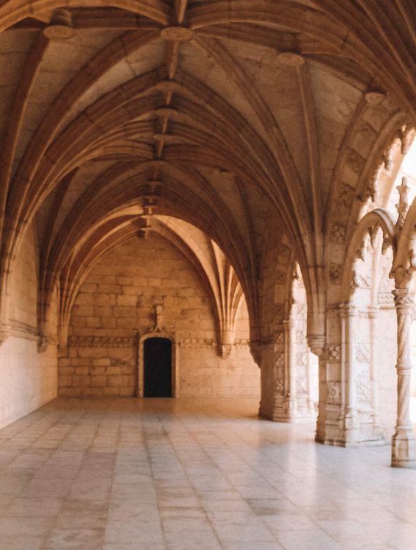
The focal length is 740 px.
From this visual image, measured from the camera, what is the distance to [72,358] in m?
22.0

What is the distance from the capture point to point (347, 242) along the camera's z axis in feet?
33.8

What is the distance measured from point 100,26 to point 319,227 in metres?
4.02

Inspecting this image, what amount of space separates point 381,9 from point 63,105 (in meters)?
5.32

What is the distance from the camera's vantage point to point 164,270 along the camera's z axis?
2285 cm

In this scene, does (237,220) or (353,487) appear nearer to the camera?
(353,487)

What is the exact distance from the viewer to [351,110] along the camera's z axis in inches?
369

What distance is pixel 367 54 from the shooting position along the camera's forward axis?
6985mm

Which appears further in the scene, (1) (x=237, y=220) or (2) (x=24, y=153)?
(1) (x=237, y=220)

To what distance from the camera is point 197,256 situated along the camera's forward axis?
2199 cm

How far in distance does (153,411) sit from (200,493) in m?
9.74

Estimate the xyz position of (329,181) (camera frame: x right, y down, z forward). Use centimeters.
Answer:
(170, -131, 1030)

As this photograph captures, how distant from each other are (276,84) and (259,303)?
6.91 metres

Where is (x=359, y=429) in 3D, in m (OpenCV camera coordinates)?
(2.09, 2.13, 10.03)

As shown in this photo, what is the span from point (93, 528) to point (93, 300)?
17.7m

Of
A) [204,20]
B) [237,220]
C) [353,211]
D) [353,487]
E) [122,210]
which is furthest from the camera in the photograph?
[122,210]

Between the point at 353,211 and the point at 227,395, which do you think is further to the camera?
the point at 227,395

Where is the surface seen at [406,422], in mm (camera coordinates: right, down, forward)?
(2242, 1669, 8185)

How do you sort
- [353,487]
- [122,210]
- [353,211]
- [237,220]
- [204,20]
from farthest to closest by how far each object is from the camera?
1. [122,210]
2. [237,220]
3. [353,211]
4. [204,20]
5. [353,487]

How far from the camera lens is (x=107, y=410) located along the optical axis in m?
16.1

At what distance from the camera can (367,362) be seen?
405 inches

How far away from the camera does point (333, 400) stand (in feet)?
33.4

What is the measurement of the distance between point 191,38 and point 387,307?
463cm
